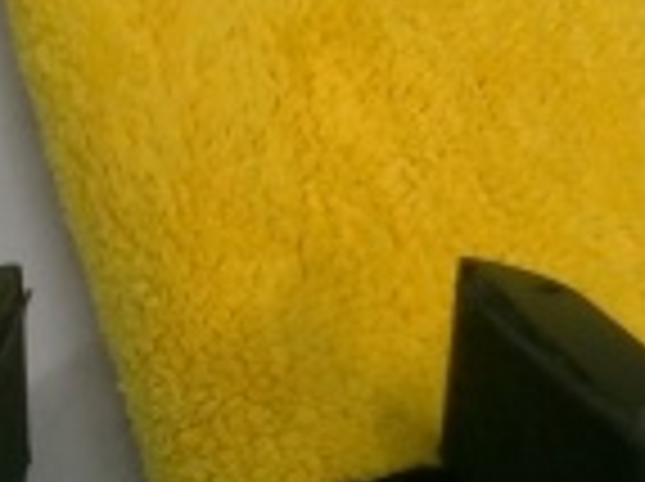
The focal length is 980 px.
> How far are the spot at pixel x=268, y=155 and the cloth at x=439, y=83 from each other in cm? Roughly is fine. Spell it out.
Four centimetres.
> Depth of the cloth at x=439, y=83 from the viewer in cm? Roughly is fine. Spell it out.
Sixteen centimetres.
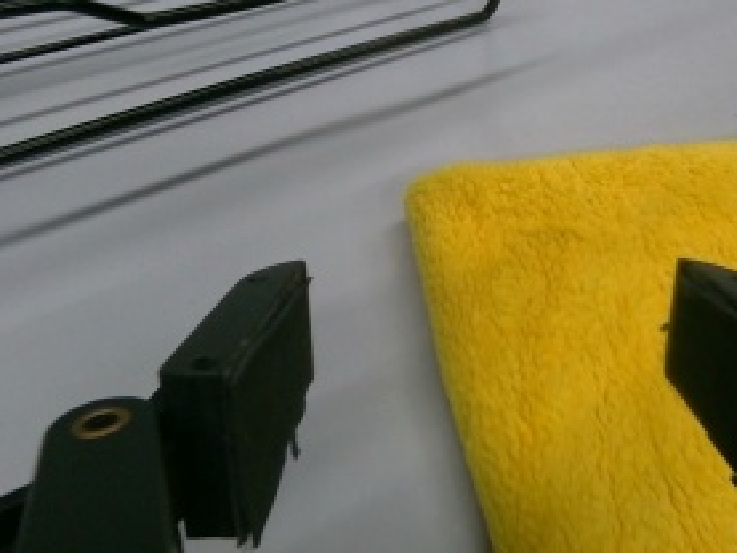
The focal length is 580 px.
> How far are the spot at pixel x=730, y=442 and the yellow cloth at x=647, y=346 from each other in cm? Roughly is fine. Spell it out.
Seven centimetres.
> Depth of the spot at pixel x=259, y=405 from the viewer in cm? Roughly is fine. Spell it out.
Eight centimetres.
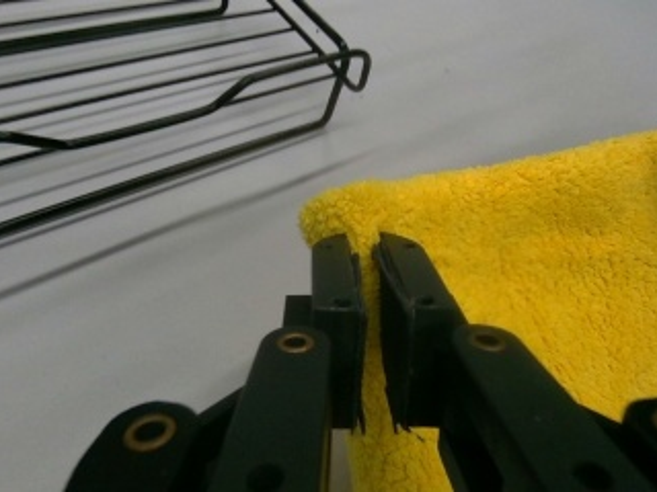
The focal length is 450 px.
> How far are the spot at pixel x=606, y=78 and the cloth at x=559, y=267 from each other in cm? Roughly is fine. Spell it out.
Twenty-eight centimetres.
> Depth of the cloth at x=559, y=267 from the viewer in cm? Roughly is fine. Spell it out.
Thirteen centimetres.
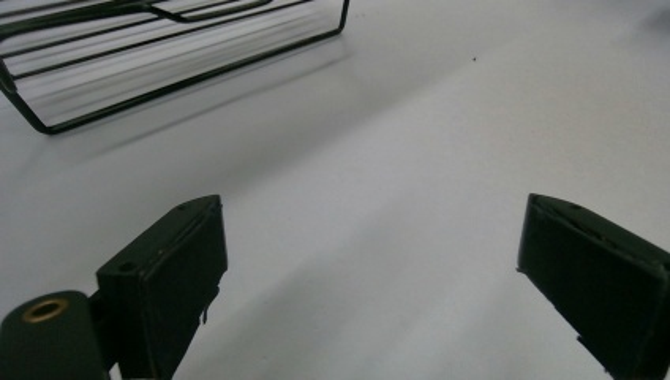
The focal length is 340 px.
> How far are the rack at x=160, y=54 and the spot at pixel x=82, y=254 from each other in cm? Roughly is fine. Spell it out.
Fourteen centimetres.
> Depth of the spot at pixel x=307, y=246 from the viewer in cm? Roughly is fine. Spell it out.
Fifteen centimetres.
